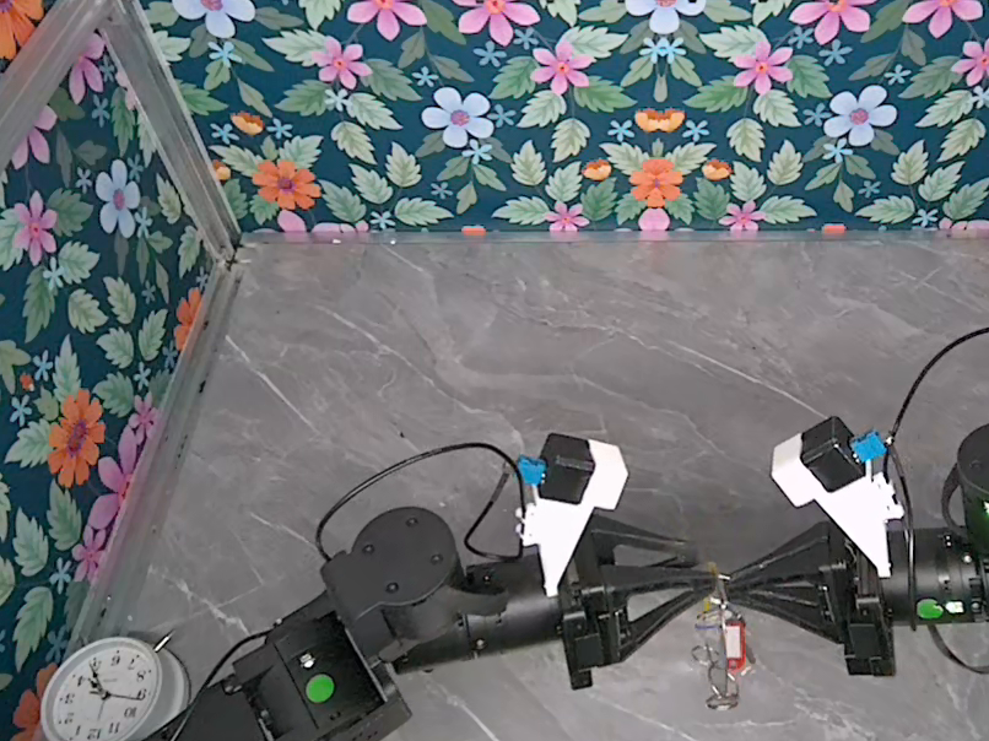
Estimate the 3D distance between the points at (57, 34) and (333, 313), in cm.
42.9
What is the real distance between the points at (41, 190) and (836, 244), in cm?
94.1
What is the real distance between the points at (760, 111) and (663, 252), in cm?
22.6
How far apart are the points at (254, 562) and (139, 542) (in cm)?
14.8
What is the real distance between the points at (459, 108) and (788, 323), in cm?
49.2
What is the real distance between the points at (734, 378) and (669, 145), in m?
0.314
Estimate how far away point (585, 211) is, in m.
1.239
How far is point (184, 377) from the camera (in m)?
1.144
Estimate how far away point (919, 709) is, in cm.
84.9
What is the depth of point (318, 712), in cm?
50.4
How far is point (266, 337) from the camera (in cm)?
112.7
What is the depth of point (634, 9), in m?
1.007
